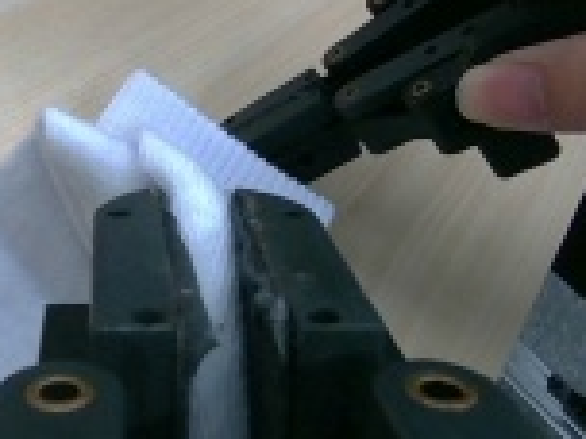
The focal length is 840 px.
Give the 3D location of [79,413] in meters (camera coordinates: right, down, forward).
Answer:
(-0.017, 0.016, 0.065)

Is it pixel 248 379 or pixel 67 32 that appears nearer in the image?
pixel 248 379

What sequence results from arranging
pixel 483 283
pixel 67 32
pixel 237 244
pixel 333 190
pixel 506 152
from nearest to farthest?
pixel 237 244 < pixel 506 152 < pixel 67 32 < pixel 333 190 < pixel 483 283

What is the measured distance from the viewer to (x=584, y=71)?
0.191 meters

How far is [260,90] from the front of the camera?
29.7 cm

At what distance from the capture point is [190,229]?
10.4 centimetres

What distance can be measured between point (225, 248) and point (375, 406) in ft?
0.121

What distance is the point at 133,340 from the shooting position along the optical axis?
0.248 ft

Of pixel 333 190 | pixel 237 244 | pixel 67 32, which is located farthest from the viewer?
pixel 333 190

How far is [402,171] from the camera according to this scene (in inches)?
12.76

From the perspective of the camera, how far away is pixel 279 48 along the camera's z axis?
0.318 metres

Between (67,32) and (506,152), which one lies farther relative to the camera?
(67,32)

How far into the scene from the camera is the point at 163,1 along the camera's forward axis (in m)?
0.290

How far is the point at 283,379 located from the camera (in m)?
0.079

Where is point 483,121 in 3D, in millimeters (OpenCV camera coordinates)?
(42, -23, 203)

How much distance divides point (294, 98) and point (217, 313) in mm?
156

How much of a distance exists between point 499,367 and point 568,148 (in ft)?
0.528

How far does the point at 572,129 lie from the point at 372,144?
2.02 inches

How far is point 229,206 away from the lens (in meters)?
0.115

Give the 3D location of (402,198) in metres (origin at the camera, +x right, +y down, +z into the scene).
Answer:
(0.038, -0.008, 0.314)

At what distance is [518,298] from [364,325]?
258mm
